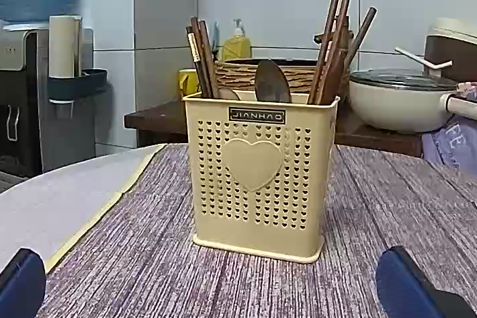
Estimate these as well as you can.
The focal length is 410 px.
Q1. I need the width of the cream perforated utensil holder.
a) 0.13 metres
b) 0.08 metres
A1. a)

